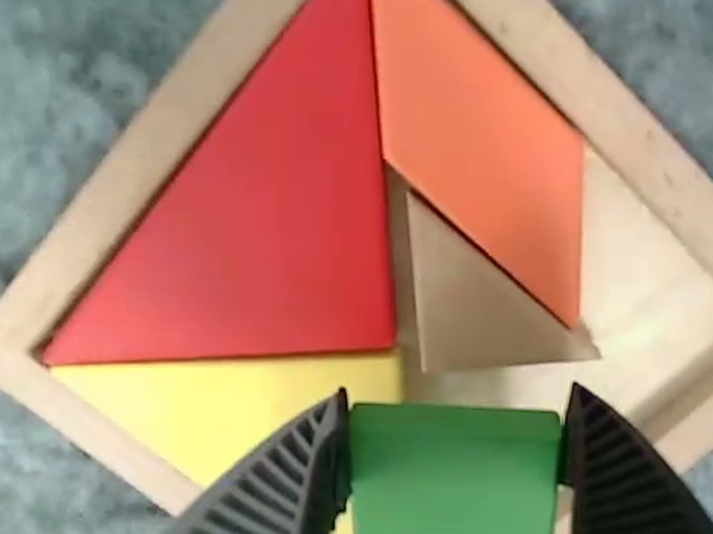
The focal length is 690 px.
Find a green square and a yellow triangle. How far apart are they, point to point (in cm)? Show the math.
Green square: at (451, 480), depth ≈ 11.1 cm
Yellow triangle: at (200, 412), depth ≈ 12.6 cm
Offset across the image ≈ 4.6 cm
Depth offset = 12.6 − 11.1 = 1.5 cm
Straight-line distance = √(offset across the image² + depth offset²) = √(4.6² + 1.5²) = 4.8 cm
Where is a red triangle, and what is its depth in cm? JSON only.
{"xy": [256, 256], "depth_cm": 11.3}
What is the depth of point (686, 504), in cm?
9.4
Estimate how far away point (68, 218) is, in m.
0.113
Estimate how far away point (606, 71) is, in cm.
10.5
